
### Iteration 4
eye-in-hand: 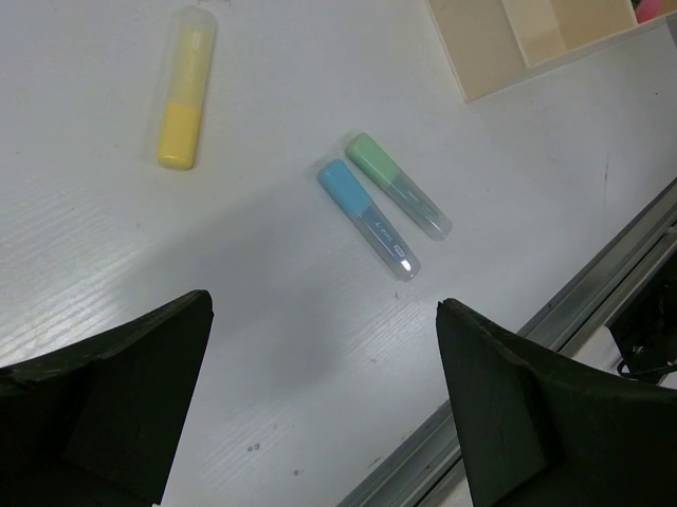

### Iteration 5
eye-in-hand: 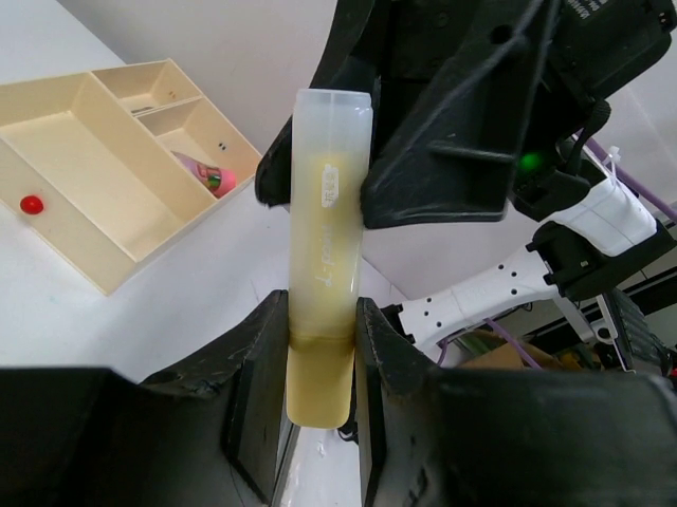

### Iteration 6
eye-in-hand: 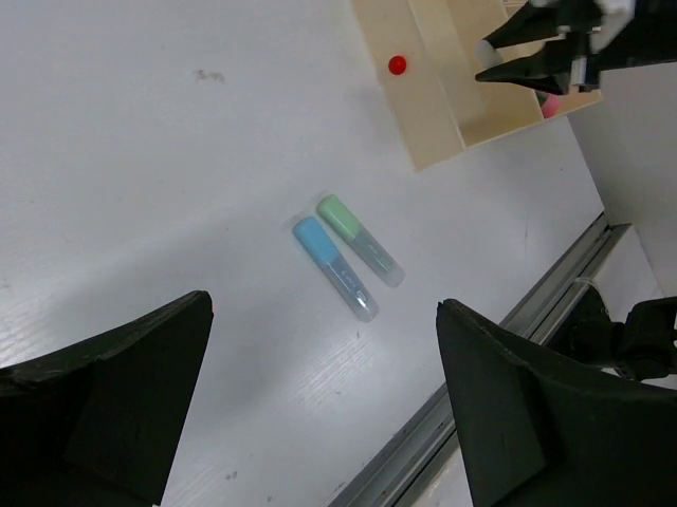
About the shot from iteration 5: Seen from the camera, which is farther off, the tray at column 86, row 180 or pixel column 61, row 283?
the tray at column 86, row 180
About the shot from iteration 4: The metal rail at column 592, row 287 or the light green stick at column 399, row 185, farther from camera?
the metal rail
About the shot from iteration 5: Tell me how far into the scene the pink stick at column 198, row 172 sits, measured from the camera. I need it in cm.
approx. 59.8cm
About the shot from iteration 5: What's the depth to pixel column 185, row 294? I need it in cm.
approx. 52.4cm
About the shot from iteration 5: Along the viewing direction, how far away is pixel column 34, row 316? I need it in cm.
approx. 38.8cm
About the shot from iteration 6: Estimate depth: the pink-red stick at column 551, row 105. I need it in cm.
approx. 58.1cm
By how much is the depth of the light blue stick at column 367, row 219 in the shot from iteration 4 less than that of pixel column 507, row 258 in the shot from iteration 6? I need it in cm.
21.3cm
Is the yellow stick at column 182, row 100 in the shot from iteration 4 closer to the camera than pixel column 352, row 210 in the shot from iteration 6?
yes
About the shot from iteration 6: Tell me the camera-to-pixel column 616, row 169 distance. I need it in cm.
approx. 71.5cm
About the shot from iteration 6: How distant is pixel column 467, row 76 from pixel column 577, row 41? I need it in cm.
approx. 29.6cm
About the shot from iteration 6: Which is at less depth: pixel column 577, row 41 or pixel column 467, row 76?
pixel column 577, row 41
